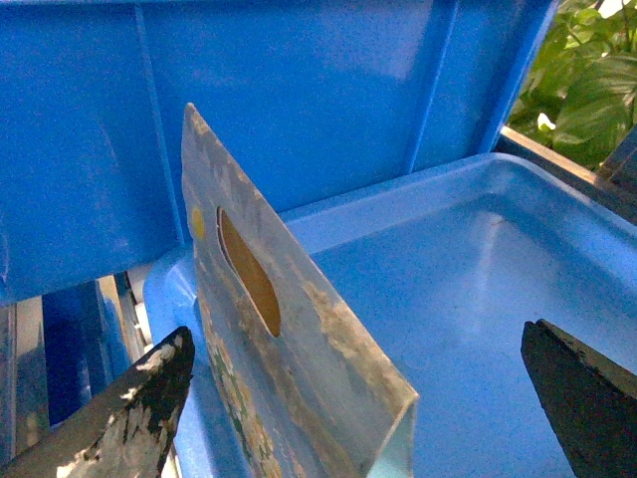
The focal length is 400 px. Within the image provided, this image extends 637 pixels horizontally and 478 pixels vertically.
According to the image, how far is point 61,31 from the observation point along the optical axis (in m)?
0.166

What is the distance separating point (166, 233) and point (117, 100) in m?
0.091

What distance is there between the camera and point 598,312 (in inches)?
11.04

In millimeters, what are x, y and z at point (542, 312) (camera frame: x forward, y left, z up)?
(279, -150, -44)

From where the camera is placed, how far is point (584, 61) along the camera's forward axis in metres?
0.905

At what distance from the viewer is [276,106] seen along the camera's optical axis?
0.814 feet

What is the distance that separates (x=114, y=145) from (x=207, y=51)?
0.225 feet

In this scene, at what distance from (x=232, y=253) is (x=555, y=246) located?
0.304m

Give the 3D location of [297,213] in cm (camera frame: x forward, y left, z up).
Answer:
(30.1, 2.3, 2.7)

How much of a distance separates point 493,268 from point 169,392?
274mm

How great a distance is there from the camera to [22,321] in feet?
0.769

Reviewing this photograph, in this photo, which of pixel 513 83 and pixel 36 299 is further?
pixel 513 83

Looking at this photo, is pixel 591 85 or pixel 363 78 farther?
pixel 591 85

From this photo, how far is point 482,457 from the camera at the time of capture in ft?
0.670

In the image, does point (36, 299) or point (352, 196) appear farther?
point (352, 196)

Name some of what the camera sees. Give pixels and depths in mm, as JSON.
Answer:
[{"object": "bag", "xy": [300, 339], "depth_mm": 89}, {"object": "tall blue bin wall", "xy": [300, 91], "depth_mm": 251}]

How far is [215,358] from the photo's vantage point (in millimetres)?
200

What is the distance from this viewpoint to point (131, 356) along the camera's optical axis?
0.772 feet
